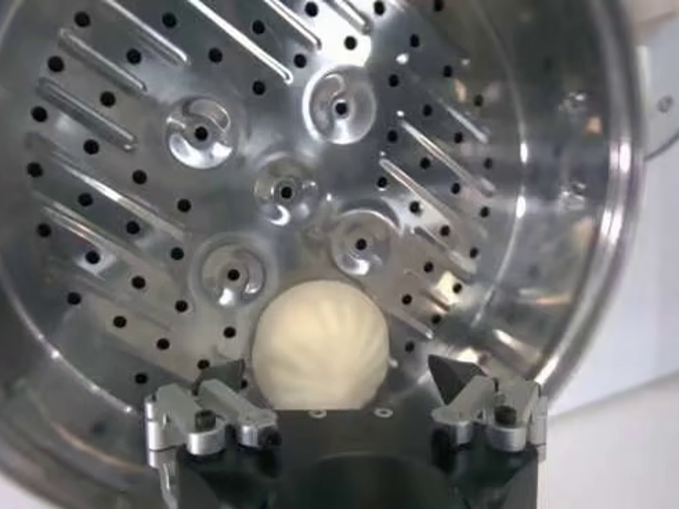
[request] the spot at [112, 47] further than 10in from cam
[reply] No
[request] In terms of depth, which comes first from the camera: the spot at [497, 60] or the spot at [570, 410]?
[reply] The spot at [497, 60]
[request] Tell which is farther away: the spot at [603, 340] or the spot at [166, 209].
[reply] The spot at [603, 340]
[request] In this image, which is closer: the spot at [152, 122] or the spot at [439, 152]?
[reply] The spot at [152, 122]
[request] Between the spot at [112, 47] and the spot at [166, 209], how far is it?
[reply] 3in
[request] Straight-line distance, the spot at [570, 410] to the spot at [152, 122]?
[reply] 21in
